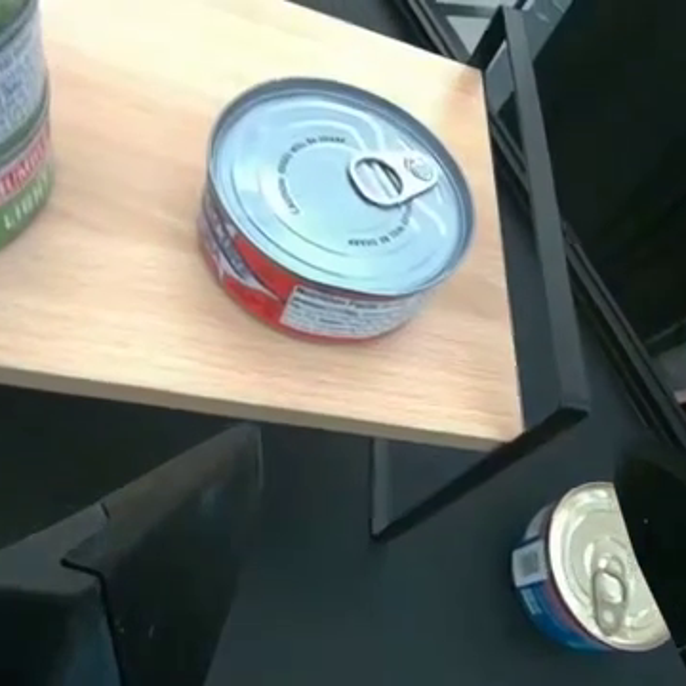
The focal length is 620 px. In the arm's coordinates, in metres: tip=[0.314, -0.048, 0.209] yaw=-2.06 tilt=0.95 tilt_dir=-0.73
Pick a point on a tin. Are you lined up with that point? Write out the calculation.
Tin: at (334, 221)
Where the gripper would land if lowered straight down: (262, 618)
Error right in the image ~ -0.013 m, after correcting for the viewing angle (in raw pixels, the point is right of the landing spot)
Error up in the image ~ 0.087 m
Image right, in the arm's axes = (cos(yaw), sin(yaw)) = (cos(-2.06), sin(-2.06)) = (-0.470, -0.883)
Image up, in the arm's axes = (-sin(yaw), cos(yaw)) = (0.883, -0.470)
Move = error right * image right + error up * image up = -0.013 * (-0.470, -0.883) + 0.087 * (0.883, -0.470) = (0.083, -0.029) m
Goal = tip + move = (0.314, -0.048) + (0.083, -0.029) = (0.397, -0.077) m
Length of the move = sqrt(0.083**2 + (-0.029)**2) = 0.088 m
Lined up (within 0.02 m)? 0.088 >= 0.02, so no
